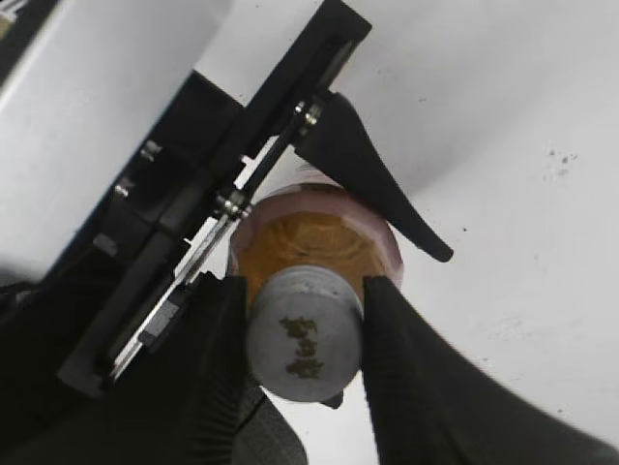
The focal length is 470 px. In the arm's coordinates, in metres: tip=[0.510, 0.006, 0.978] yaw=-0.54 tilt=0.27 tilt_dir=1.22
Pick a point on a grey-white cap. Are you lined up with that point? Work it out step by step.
Grey-white cap: pixel (305, 332)
Going straight down, the gripper lands at: (307, 314)
Error right in the image: about 0.000 m
Error up in the image: about 0.001 m
Image right, in the arm's axes = (cos(yaw), sin(yaw)) = (cos(-0.54), sin(-0.54)) = (0.858, -0.514)
Image up, in the arm's axes = (-sin(yaw), cos(yaw)) = (0.514, 0.858)
Move = error right * image right + error up * image up = 0.000 * (0.858, -0.514) + 0.001 * (0.514, 0.858) = (0.001, 0.001) m
Target = tip + move = (0.510, 0.006) + (0.001, 0.001) = (0.511, 0.007) m
Distance to move = sqrt(0.001^2 + 0.001^2) = 0.001 m
Lined up (within 0.02 m)? 0.001 < 0.02, so yes
